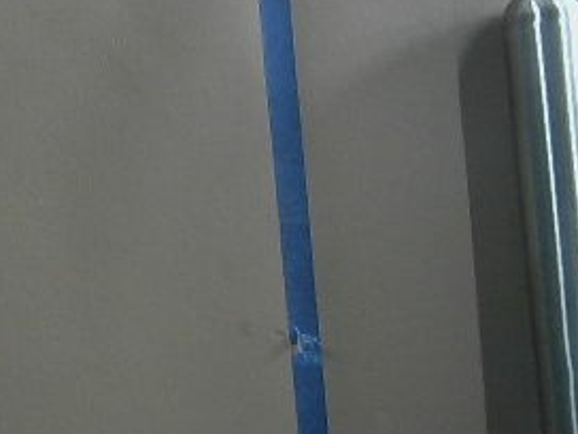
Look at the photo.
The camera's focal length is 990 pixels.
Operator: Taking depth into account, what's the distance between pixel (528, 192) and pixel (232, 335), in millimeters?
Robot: 104mm
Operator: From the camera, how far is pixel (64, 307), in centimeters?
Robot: 31.9cm
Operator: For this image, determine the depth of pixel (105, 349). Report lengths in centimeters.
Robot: 32.1cm
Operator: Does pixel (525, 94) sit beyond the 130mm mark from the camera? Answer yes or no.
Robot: Yes
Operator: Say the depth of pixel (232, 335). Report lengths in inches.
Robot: 12.8in
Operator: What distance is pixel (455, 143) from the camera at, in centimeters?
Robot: 32.4cm
